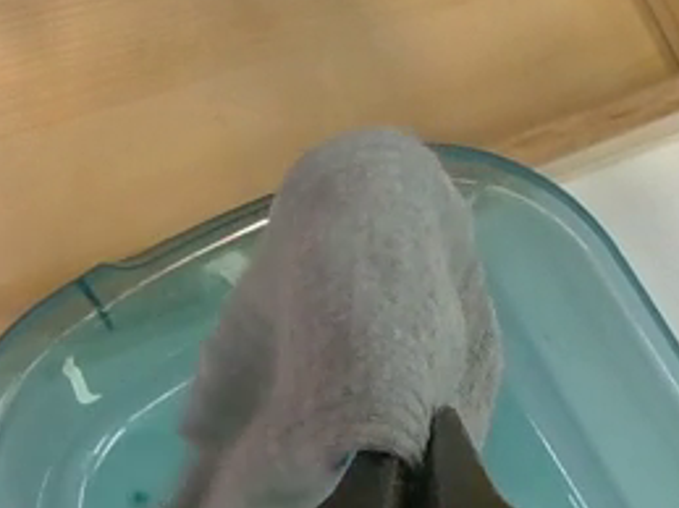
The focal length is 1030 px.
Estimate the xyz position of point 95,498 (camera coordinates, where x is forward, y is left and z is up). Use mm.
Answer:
(398, 93, -94)

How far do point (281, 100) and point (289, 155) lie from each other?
0.03 m

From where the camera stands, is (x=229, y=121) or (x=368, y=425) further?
(x=229, y=121)

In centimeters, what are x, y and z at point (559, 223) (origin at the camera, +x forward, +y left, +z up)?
(37.5, -8.2, 1.1)

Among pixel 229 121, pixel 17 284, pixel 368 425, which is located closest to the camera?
pixel 368 425

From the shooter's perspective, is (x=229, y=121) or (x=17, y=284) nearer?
(x=17, y=284)

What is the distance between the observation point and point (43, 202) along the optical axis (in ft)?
1.41

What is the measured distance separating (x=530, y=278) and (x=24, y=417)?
0.657ft

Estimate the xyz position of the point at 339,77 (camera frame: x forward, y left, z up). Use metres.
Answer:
(0.469, -0.001, 0.079)

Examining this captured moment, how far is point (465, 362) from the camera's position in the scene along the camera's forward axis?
14.5cm

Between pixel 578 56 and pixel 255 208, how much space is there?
0.21 m

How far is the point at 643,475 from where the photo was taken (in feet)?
1.35

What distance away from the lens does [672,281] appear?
0.47 metres

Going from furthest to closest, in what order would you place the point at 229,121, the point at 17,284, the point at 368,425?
the point at 229,121 → the point at 17,284 → the point at 368,425

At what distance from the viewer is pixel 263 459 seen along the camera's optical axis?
0.15 meters

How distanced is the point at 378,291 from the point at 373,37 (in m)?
0.35

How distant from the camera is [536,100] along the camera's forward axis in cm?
48.0

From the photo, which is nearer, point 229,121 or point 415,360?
point 415,360

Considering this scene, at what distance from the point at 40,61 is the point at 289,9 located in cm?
11.1

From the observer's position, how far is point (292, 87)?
1.521 feet

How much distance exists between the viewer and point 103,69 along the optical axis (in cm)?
45.2

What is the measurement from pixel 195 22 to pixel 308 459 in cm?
36.1

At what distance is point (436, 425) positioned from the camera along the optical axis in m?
0.14
